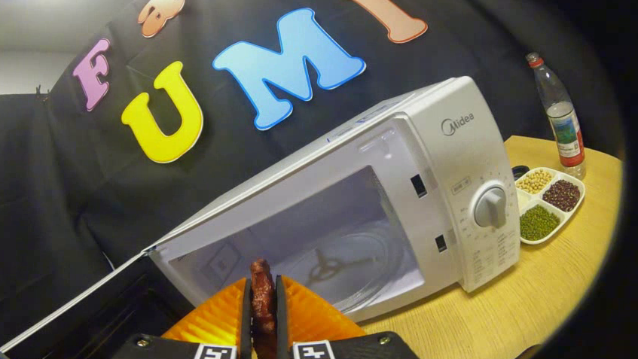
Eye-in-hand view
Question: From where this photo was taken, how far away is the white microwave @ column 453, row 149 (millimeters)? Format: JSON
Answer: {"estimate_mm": 159}

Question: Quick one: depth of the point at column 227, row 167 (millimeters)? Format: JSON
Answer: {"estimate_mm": 633}

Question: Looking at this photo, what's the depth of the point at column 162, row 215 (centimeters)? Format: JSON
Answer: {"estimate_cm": 66.4}

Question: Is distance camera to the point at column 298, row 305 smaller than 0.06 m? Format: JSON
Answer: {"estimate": false}

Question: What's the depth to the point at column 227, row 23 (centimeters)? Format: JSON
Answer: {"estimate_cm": 56.5}

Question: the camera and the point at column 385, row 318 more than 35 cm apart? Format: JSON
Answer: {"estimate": false}

